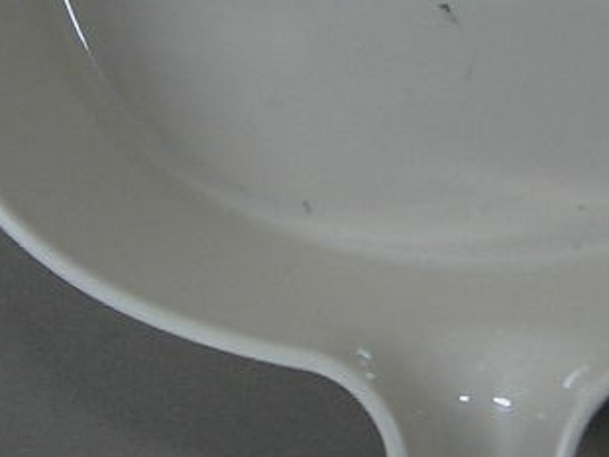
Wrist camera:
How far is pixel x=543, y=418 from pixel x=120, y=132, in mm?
About 107 mm.
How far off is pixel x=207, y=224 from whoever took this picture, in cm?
About 19.1 cm.
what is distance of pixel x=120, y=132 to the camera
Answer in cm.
About 19.9 cm.
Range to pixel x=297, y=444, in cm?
About 21.7 cm.
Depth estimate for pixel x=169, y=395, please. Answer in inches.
About 8.7 in.
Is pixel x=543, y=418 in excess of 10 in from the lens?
No.
